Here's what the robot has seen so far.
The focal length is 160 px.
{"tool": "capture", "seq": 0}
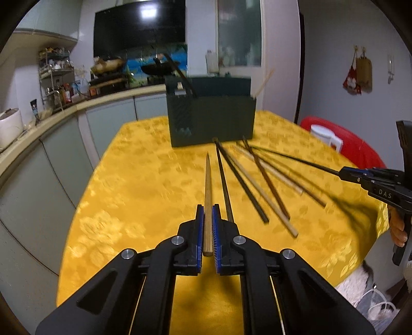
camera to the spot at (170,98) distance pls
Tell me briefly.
Roughly 0.301 m from the viewpoint.
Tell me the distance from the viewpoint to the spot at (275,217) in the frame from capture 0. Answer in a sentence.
The camera is 0.199 m from the spot at (275,217) in the frame from capture 0.
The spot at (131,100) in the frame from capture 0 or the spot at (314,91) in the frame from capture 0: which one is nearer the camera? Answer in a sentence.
The spot at (131,100) in the frame from capture 0 is closer to the camera.
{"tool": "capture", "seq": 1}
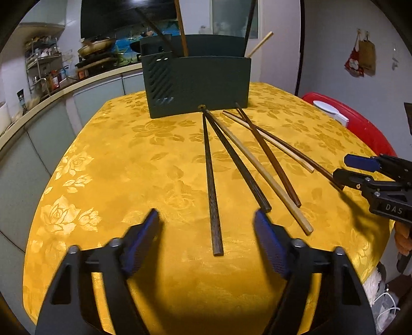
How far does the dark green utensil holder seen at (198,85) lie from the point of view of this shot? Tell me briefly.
About 0.268 m from the camera.
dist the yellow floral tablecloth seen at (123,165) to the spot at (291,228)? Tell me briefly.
Roughly 0.200 m.
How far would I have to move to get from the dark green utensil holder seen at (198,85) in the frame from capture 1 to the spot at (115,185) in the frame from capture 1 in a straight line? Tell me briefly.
Estimated: 0.226 m.
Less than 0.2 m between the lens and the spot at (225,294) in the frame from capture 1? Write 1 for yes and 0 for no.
1
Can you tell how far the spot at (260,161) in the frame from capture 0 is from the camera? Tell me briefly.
0.319 m from the camera.
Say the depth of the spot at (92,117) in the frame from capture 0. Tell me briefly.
About 0.834 m from the camera.
